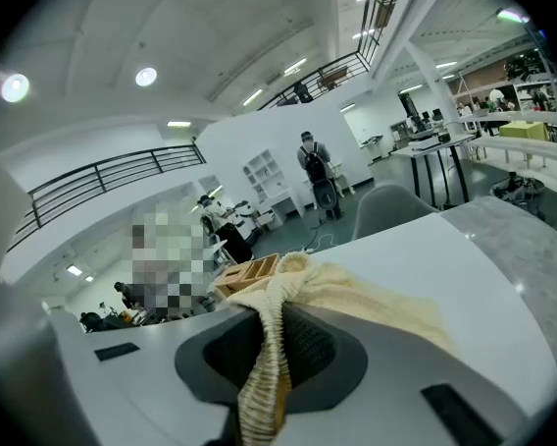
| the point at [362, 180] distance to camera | 3.2 m. |
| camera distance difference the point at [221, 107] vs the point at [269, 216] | 2.4 m. |
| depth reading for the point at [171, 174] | 3.2 m. |
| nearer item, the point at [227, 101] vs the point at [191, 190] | The point at [191, 190]. |
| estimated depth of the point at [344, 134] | 3.0 m. |
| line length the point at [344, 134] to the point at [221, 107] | 6.4 m. |
